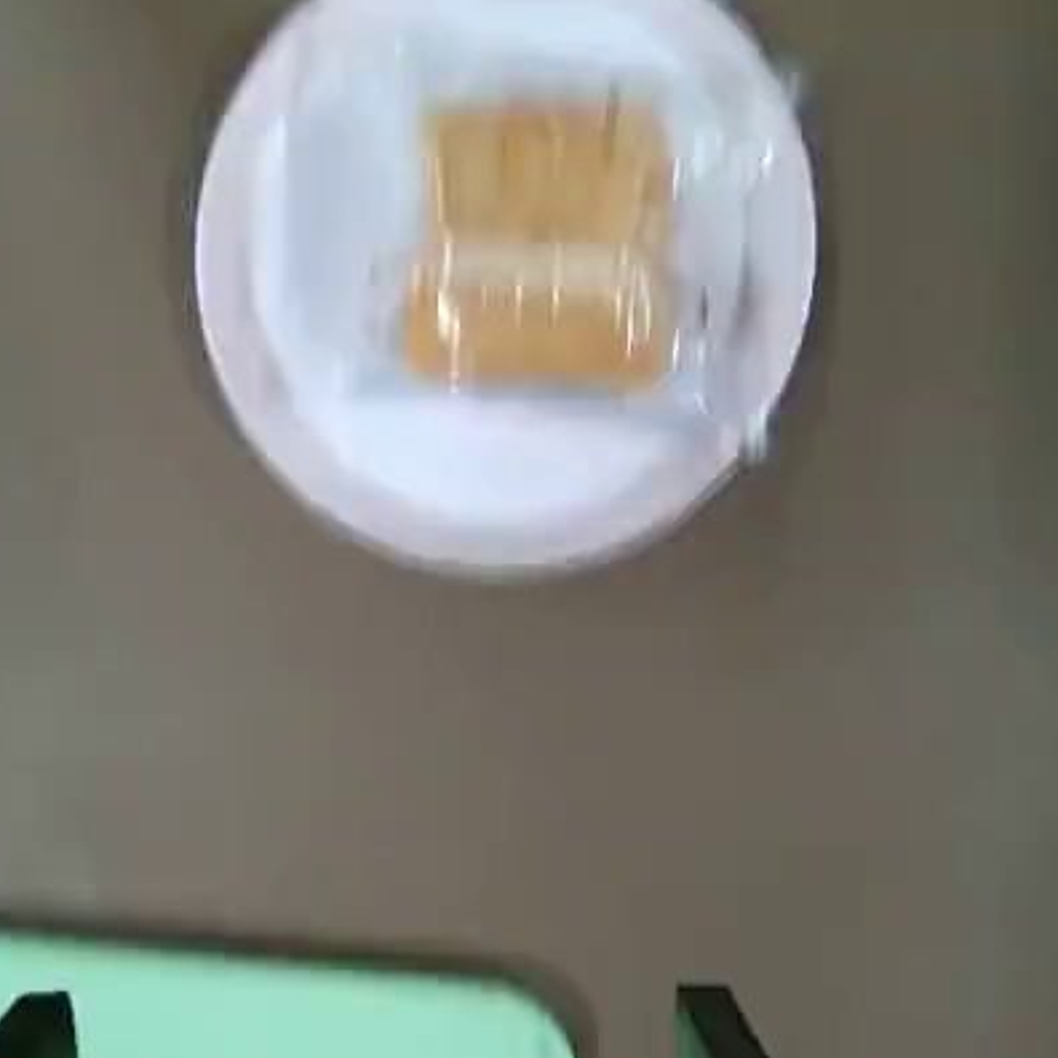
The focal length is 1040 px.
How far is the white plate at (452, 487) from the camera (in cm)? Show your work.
Real size ≈ 18.5 cm
Edge pixels: (199, 281), (810, 281)
Apparent size = 810 - 199 = 611 px
Distance = focal length × real size / apparent size = 1040 × 18.5 / 611 = 31.5 cm
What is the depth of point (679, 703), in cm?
34.1
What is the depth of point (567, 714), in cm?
34.3
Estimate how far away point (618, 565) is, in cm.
33.6
